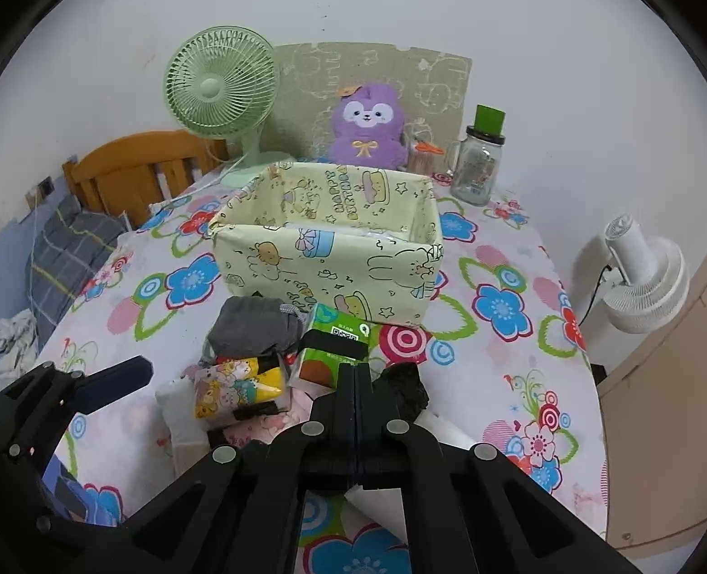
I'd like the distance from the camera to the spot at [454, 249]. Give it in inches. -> 14.5
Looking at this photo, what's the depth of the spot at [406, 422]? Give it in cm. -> 7.9
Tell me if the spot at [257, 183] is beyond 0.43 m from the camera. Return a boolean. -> False
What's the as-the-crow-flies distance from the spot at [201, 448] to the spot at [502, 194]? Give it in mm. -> 664
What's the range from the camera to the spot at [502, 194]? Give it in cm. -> 53.3
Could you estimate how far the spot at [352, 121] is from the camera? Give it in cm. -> 45.2
